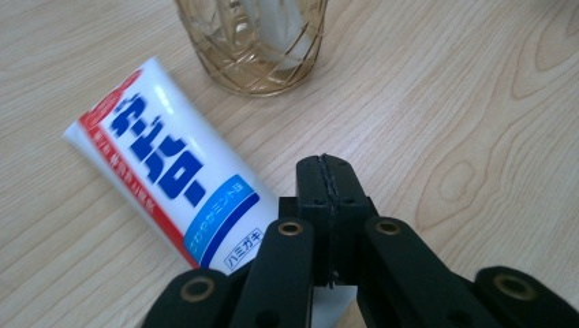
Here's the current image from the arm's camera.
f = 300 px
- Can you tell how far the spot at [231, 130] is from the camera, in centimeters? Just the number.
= 15.6
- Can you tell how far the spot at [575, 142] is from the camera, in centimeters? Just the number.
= 15.1
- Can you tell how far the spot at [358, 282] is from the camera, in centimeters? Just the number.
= 7.9
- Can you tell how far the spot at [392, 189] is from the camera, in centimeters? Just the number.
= 14.1
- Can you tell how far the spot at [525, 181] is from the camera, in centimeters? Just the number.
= 14.2
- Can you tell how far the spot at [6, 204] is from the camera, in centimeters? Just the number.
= 14.0
